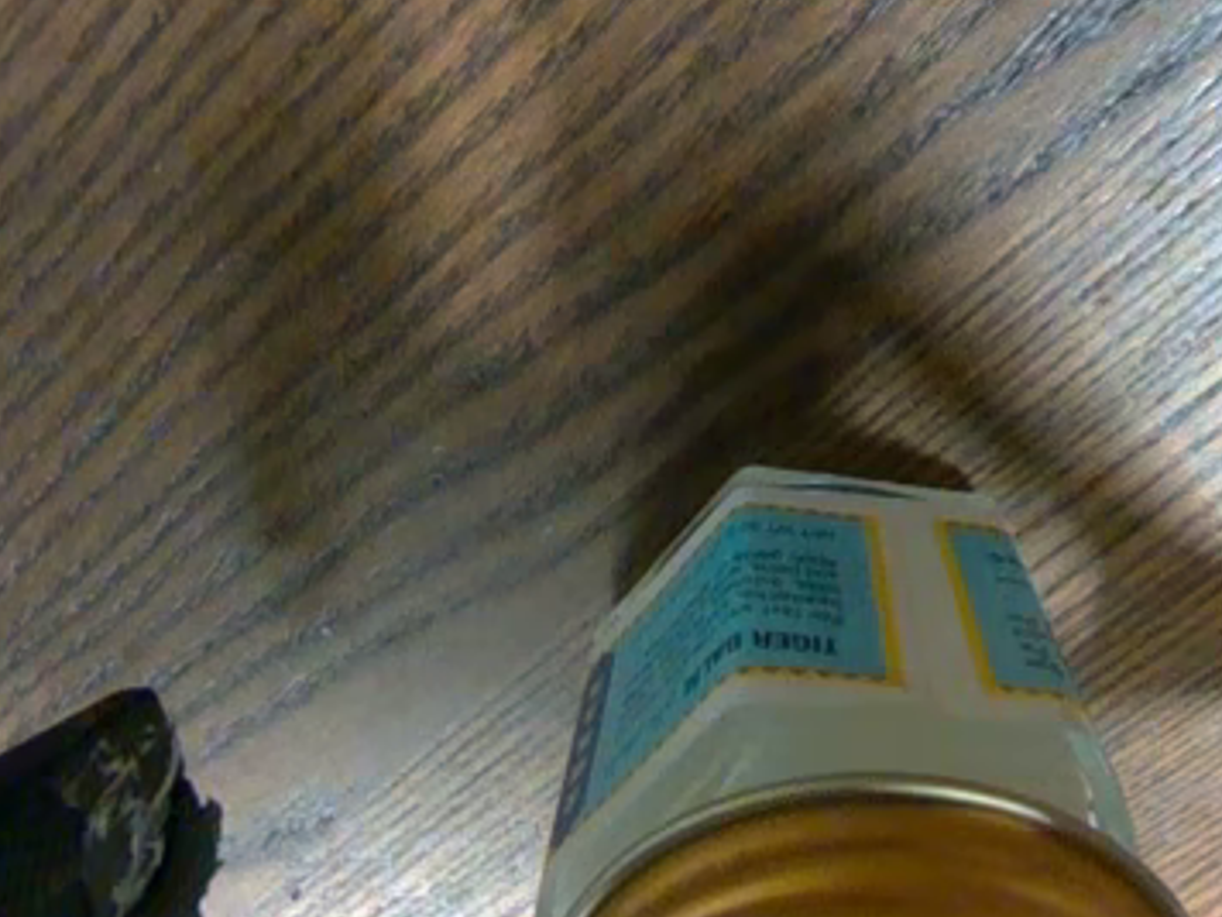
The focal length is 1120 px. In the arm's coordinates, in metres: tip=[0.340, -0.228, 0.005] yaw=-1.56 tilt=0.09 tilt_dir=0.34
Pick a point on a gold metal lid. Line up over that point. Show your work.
Gold metal lid: pixel (863, 877)
Spot straight below the gripper: (713, 657)
Error right in the image ~ 0.009 m
Error up in the image ~ 0.020 m (measured in the arm's xy plane; from this camera angle, the point appears below the landing spot)
Image right, in the arm's axes = (cos(yaw), sin(yaw)) = (cos(-1.56), sin(-1.56)) = (0.011, -1.000)
Image up, in the arm's axes = (-sin(yaw), cos(yaw)) = (1.000, 0.011)
Move = error right * image right + error up * image up = 0.009 * (0.011, -1.000) + 0.020 * (1.000, 0.011) = (0.020, -0.009) m
Target = tip + move = (0.340, -0.228) + (0.020, -0.009) = (0.360, -0.237) m
Length of the move = sqrt(0.020**2 + (-0.009)**2) = 0.022 m
Lined up before the move (within 0.02 m)? 0.022 >= 0.02, so no
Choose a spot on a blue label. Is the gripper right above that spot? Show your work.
Blue label: pixel (1007, 623)
Spot straight below the gripper: (713, 657)
Error right in the image ~ 0.021 m
Error up in the image ~ 0.020 m
Image right, in the arm's axes = (cos(yaw), sin(yaw)) = (cos(-1.56), sin(-1.56)) = (0.011, -1.000)
Image up, in the arm's axes = (-sin(yaw), cos(yaw)) = (1.000, 0.011)
Move = error right * image right + error up * image up = 0.021 * (0.011, -1.000) + 0.020 * (1.000, 0.011) = (0.020, -0.021) m
Target = tip + move = (0.340, -0.228) + (0.020, -0.021) = (0.360, -0.249) m
Length of the move = sqrt(0.020**2 + (-0.021)**2) = 0.029 m
Lined up (within 0.02 m)? 0.029 >= 0.02, so no
